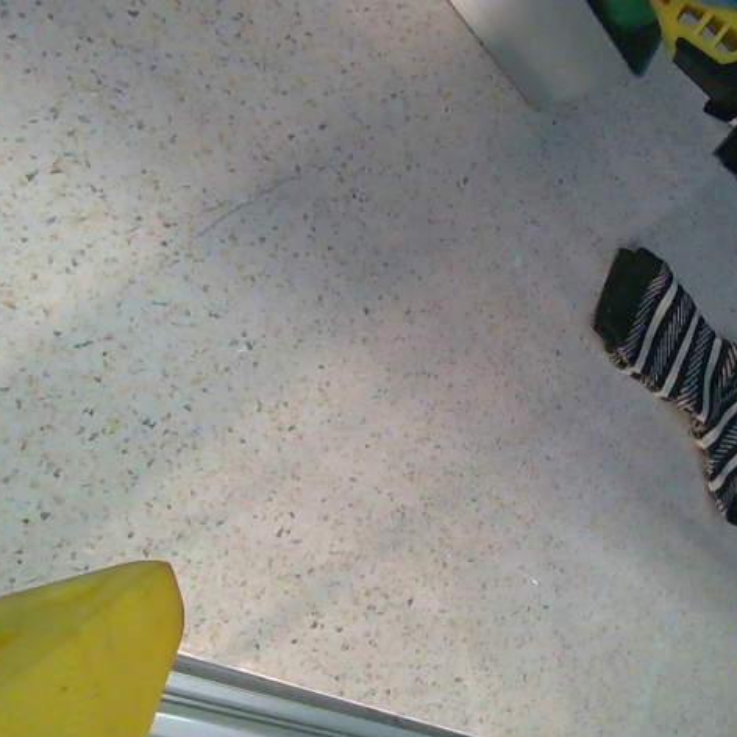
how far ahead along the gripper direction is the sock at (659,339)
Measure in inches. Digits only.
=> 15.1
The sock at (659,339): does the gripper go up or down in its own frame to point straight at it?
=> down
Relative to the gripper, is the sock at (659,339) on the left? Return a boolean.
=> false
